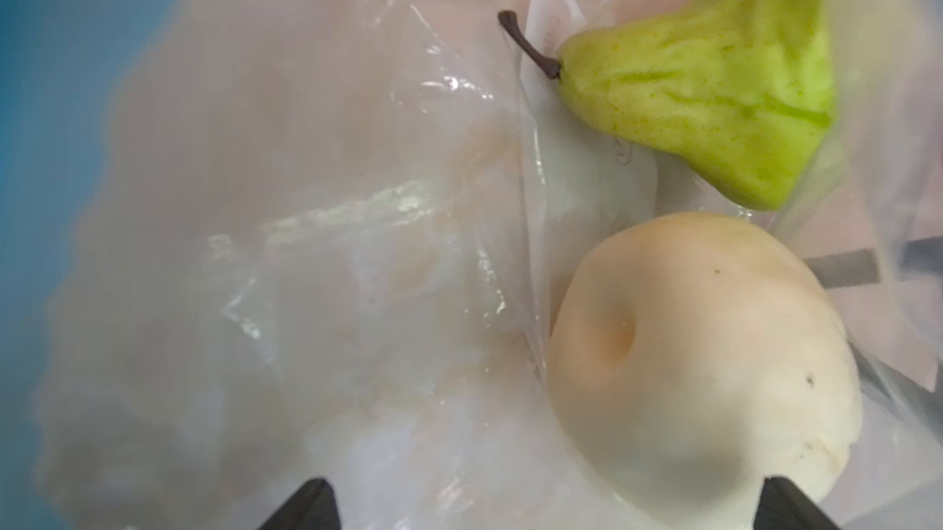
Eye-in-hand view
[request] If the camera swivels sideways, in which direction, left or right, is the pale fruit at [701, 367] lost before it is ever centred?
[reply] left
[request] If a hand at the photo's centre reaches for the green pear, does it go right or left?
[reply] right
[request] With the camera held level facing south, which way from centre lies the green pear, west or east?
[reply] west
